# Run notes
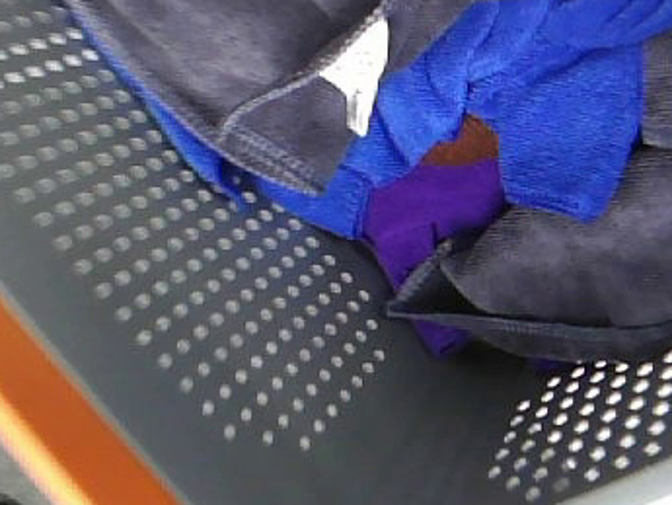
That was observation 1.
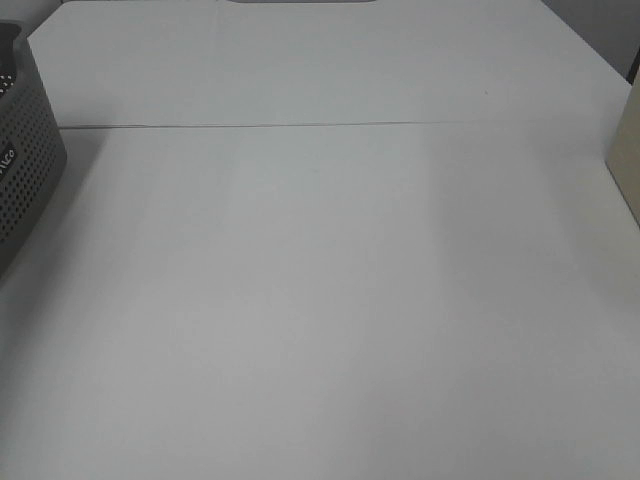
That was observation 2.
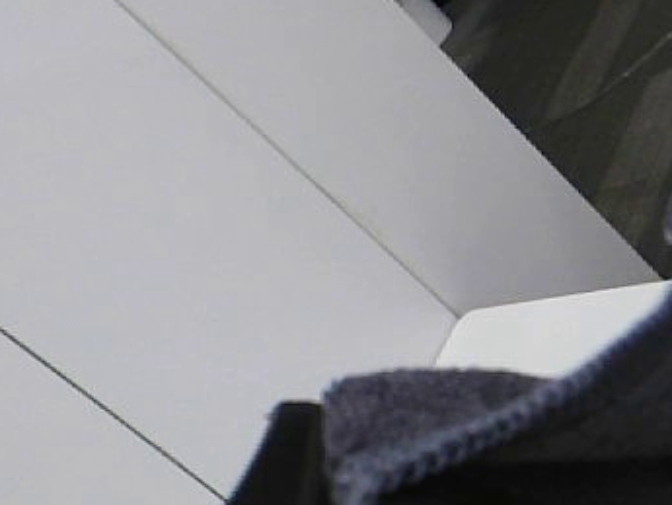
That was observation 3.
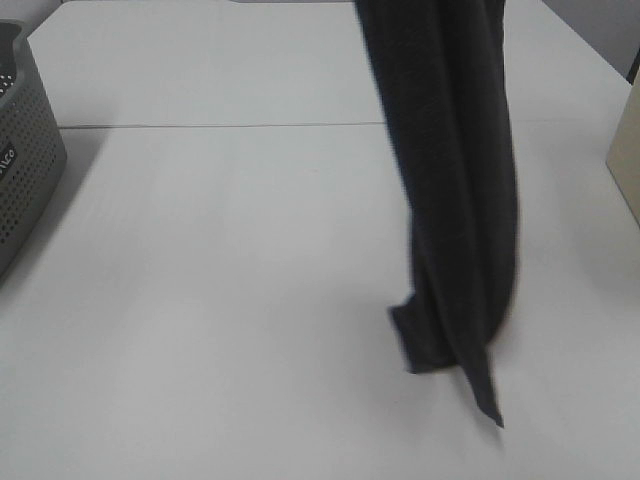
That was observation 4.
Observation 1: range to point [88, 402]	11.3 in.
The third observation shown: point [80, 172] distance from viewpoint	44.6 in.
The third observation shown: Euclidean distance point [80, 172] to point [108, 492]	14.6 in.
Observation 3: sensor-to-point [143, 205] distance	46.2 in.
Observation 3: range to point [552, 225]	61.9 in.
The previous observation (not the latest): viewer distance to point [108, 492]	43.8 in.
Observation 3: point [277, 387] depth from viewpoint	49.1 in.
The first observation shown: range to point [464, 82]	12.6 in.
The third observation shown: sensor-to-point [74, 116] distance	44.9 in.
